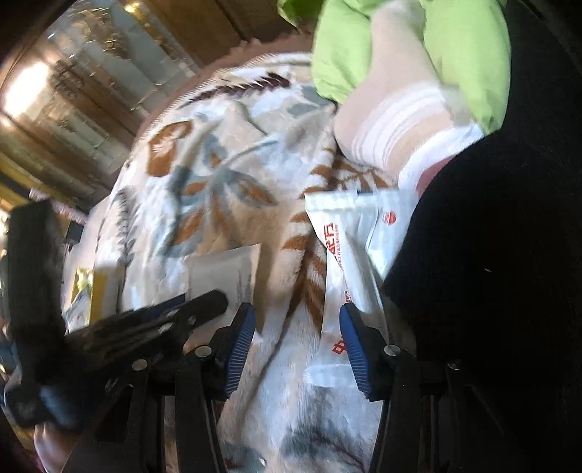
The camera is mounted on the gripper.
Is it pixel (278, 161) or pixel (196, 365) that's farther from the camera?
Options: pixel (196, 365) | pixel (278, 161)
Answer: pixel (278, 161)
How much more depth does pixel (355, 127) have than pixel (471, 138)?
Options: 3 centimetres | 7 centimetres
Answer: 7 centimetres
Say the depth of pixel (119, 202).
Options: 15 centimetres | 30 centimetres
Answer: 30 centimetres
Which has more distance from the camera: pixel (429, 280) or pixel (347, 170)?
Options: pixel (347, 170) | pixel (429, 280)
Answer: pixel (347, 170)
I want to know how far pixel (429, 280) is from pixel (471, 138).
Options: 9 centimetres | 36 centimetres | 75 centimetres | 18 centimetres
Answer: 9 centimetres
